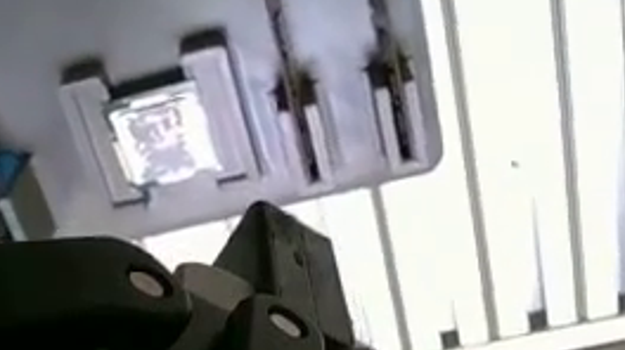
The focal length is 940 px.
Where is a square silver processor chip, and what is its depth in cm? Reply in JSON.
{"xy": [164, 143], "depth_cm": 35.6}
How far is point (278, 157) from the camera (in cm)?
36.8
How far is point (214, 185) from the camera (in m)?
0.375
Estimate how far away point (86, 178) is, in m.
0.375
